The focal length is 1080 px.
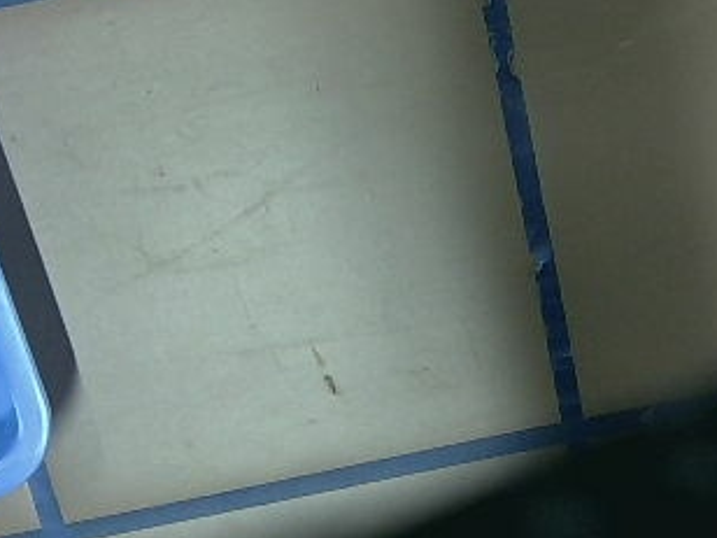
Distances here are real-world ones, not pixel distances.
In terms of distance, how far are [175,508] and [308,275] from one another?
0.416 ft

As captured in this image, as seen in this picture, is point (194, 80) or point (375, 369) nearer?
point (194, 80)

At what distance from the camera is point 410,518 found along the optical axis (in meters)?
0.502

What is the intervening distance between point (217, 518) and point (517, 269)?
0.179 metres

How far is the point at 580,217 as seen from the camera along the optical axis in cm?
46.2

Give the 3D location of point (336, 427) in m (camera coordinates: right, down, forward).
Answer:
(-0.010, 0.071, 0.490)

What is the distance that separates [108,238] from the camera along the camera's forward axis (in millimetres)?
468

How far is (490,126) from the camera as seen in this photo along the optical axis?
45.2 centimetres

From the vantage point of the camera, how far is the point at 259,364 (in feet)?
1.585

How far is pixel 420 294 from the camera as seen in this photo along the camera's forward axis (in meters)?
0.473

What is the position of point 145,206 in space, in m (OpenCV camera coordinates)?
(-0.091, -0.027, 0.464)

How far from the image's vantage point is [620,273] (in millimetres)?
468

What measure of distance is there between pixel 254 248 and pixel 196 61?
8.3cm

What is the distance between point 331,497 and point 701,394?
0.569ft

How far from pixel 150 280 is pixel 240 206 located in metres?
0.052

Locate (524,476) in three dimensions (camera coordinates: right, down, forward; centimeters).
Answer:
(7.6, 9.4, 49.5)

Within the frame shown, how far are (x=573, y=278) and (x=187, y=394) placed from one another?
179mm

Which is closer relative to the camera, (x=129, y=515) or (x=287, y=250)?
(x=287, y=250)

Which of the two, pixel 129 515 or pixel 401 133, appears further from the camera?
pixel 129 515

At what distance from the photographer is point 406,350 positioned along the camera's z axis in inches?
18.89

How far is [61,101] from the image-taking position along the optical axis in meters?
0.453
